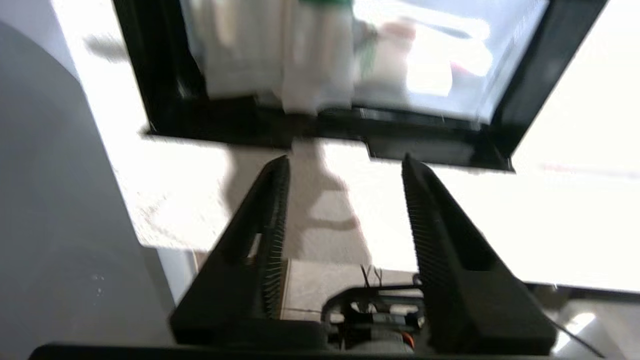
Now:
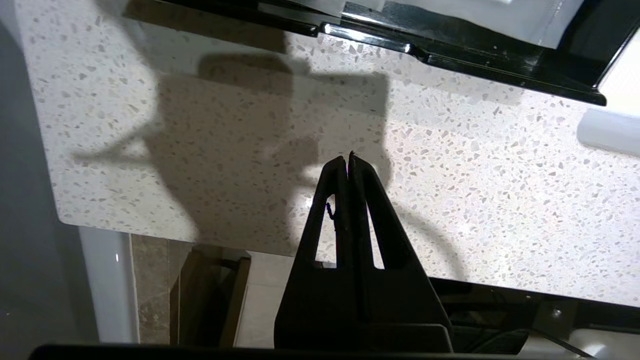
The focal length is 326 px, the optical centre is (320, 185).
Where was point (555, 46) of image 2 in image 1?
[489, 121]
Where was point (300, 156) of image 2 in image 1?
[303, 196]
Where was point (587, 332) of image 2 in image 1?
[581, 302]
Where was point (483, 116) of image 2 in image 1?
hidden
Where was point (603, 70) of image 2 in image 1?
[513, 152]
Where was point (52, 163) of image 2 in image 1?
[131, 209]
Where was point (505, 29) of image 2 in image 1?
[445, 112]
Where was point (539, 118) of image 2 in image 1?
hidden
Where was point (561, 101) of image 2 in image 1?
hidden
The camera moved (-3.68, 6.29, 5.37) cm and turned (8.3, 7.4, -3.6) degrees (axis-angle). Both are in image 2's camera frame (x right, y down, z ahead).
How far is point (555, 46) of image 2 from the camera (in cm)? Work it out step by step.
Match in image 1: (489, 121)
Lens distortion: small
With the camera's turn undone = (489, 121) rotated by (-8.3, -7.4, 3.6) degrees = (439, 180)
Parallax in y = 180 - 46 = 134 px
Pixels from centre = 180 - 185 = -5 px
Depth = (focal length · move down - pixels from centre · move ahead) / parallax = (326 · 6.29 - (-5) · 5.37) / 134 = (2050.54 - (-26.85)) / 134 = 2077.39 / 134 = 15.5 cm
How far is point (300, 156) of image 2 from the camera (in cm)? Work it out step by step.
Match in image 1: (303, 196)
Lens distortion: small
With the camera's turn undone = (303, 196) rotated by (-8.3, -7.4, 3.6) degrees = (257, 242)
Parallax in y = 242 - 156 = 86 px
Pixels from centre = 242 - 185 = 57 px
Depth = (focal length · move down - pixels from centre · move ahead) / parallax = (326 · 6.29 - 57 · 5.37) / 86 = (2050.54 - 306.09) / 86 = 1744.45 / 86 = 20.3 cm
